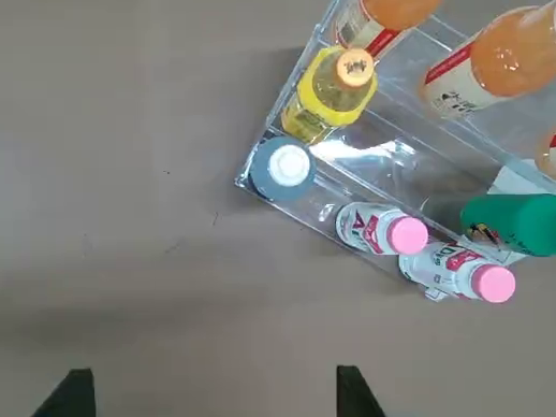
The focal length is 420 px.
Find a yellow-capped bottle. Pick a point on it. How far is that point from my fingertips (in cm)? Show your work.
Where the fingertips would meet: at (219, 370), depth: about 15.6 cm
Yellow-capped bottle: at (337, 85), depth: about 31.9 cm
Ahead = object depth - fingertip depth = 31.9 - 15.6 = 16.3 cm
Right of the fingertips: about 8.2 cm
Down from the fingertips: about -16.2 cm
Total distance = sqrt(ahead^2 + right^2 + down^2) = sqrt(16.3^2 + 8.2^2 + (-16.2)^2) = 24.4 cm
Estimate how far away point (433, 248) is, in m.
0.54
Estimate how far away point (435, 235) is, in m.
0.59
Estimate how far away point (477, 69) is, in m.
0.32
